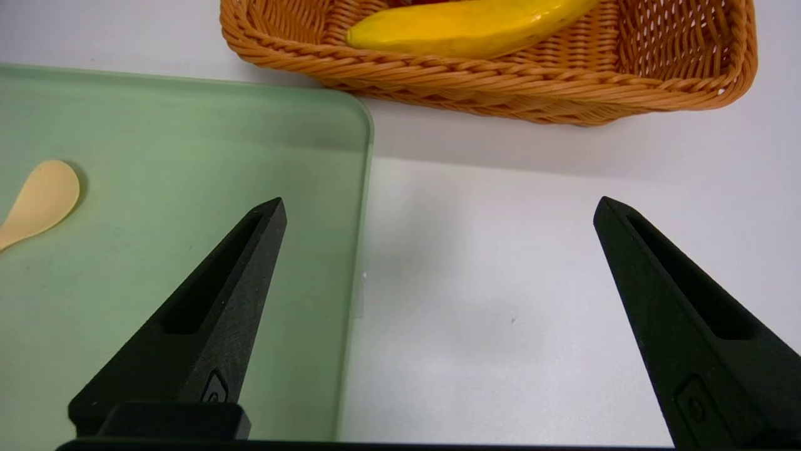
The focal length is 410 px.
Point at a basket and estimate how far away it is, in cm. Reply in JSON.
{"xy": [654, 55], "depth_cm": 27.5}
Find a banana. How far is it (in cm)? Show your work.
Pixel: (474, 29)
Edge pixels: (350, 29), (561, 29)
Apparent span = 561 − 350 = 211 px
Physical span ≈ 14.8 cm
Depth = focal length × physical span / apparent span = 410 × 14.8 / 211 = 28.8 cm
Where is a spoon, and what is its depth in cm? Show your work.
Pixel: (45, 201)
Edge pixels: (21, 240), (67, 165)
Apparent span = √((67 − 21)² + (240 − 165)²) = 88 px
Physical span ≈ 5.7 cm
Depth = focal length × physical span / apparent span = 410 × 5.7 / 88 = 26.6 cm
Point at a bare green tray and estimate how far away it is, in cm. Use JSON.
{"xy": [184, 149], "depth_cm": 29.1}
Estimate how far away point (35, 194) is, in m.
0.272
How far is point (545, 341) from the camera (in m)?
0.263
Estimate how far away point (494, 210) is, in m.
0.286
